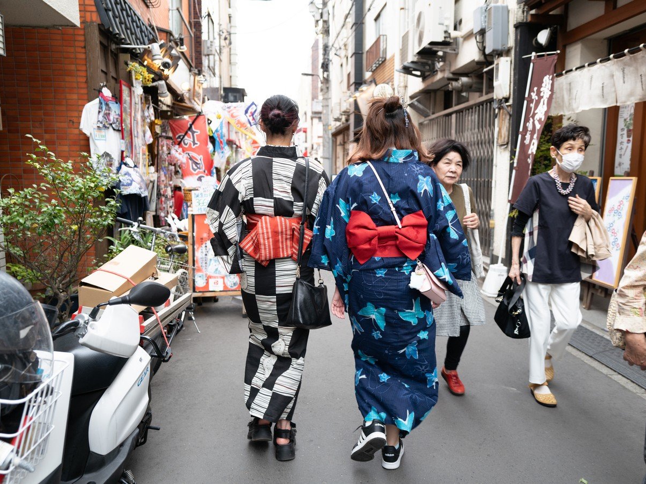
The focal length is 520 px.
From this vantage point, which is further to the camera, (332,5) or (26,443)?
(332,5)

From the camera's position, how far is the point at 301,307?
3.18 metres

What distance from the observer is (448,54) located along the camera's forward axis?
37.2 ft

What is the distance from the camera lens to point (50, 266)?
5075 millimetres

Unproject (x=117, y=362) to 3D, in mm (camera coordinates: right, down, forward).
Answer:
(-1005, 591, 2576)

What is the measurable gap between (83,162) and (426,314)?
517 cm

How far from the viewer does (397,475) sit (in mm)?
3092

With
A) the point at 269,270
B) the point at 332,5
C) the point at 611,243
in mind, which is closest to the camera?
the point at 269,270

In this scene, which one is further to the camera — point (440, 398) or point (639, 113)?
point (639, 113)

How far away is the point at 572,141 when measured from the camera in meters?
3.97

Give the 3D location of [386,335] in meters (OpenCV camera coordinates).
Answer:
(0.36, 0.53, 2.96)

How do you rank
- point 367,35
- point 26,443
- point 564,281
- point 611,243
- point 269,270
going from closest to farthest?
1. point 26,443
2. point 269,270
3. point 564,281
4. point 611,243
5. point 367,35

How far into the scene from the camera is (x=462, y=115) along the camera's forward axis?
36.4 feet

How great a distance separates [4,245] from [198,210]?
2531mm

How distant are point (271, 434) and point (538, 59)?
6.30 metres

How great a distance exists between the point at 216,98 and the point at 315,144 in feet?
116

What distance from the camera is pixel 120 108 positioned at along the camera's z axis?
7.06 metres

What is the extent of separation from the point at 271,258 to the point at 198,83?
49.5 feet

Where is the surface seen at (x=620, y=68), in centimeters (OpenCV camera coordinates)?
(318, -186, 557)

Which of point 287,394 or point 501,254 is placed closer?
point 287,394

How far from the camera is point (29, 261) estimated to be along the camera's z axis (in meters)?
4.57

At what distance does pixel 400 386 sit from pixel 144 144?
6588 mm

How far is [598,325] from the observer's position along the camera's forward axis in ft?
20.3
